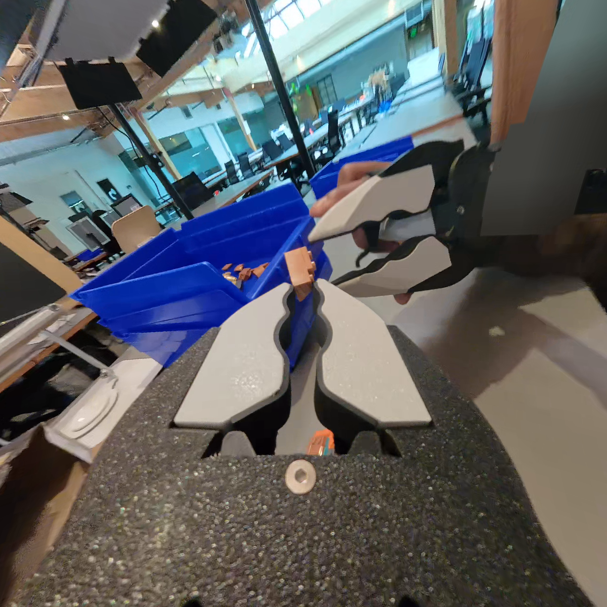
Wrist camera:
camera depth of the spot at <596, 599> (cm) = 13.0
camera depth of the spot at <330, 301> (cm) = 10.9
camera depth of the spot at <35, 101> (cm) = 472.3
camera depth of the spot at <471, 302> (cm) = 30.4
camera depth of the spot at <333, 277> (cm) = 46.7
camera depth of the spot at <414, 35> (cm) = 487.1
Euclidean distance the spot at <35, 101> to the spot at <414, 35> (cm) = 722.1
